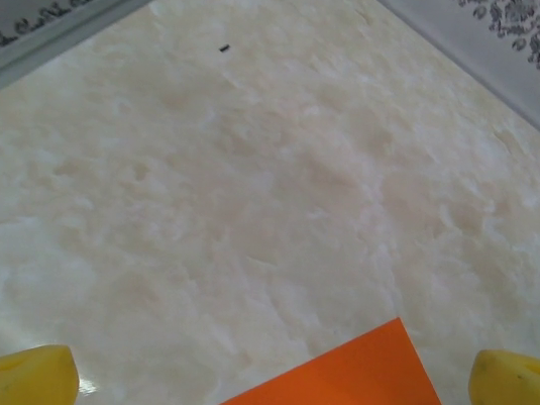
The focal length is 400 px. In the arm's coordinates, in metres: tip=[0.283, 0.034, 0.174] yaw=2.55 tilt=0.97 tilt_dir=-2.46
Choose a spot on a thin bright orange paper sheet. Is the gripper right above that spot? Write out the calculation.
Thin bright orange paper sheet: at (361, 403)
Spot straight below the gripper: (161, 393)
Error right in the image ≈ 0.133 m
Error up in the image ≈ -0.004 m
Image right, in the arm's axes = (cos(yaw), sin(yaw)) = (cos(2.55), sin(2.55)) = (-0.830, 0.558)
Image up, in the arm's axes = (-sin(yaw), cos(yaw)) = (-0.558, -0.830)
Move = error right × image right + error up × image up = 0.133 × (-0.830, 0.558) + (-0.004) × (-0.558, -0.830) = (-0.108, 0.078) m
Goal = tip + move = (0.283, 0.034) + (-0.108, 0.078) = (0.175, 0.112) m
Length of the move = √((-0.108)² + 0.078²) = 0.133 m
Lined up (within 0.02 m)? 0.133 ≥ 0.02, so no
